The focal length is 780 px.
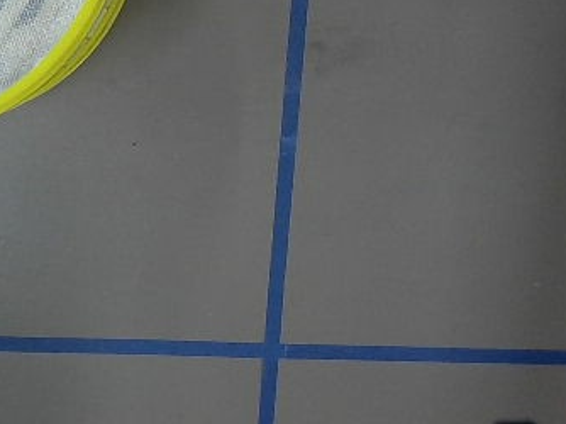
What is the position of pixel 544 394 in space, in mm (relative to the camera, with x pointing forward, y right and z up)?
(541, 168, -117)

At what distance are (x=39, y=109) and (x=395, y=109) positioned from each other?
210 millimetres

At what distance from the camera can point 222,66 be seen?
450mm

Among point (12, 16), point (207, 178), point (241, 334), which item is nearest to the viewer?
point (12, 16)

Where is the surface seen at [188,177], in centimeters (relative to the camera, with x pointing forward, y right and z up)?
(46.6, -5.6, 2.1)

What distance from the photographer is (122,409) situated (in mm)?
502

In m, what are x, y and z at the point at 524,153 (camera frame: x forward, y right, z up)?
(0.493, 0.145, 0.036)

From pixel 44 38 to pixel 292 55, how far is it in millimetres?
158

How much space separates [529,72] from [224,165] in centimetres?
18.9

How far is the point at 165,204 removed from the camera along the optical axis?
46.8 cm

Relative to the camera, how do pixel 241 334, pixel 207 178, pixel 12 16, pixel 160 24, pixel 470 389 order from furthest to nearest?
pixel 470 389 > pixel 241 334 > pixel 207 178 > pixel 160 24 > pixel 12 16

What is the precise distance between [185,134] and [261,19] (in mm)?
81

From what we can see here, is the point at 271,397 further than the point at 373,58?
Yes

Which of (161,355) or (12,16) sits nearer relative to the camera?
(12,16)

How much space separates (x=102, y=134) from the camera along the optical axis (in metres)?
0.45

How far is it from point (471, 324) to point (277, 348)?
12.5 cm

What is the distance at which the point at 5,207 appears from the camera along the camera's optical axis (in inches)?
17.87

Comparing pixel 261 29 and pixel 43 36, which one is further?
pixel 261 29

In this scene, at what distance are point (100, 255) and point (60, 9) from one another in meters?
0.17

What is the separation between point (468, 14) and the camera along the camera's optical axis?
463 mm

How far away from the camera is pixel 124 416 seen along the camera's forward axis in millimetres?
503

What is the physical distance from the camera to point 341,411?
0.52 meters

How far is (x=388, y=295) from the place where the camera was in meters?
0.51
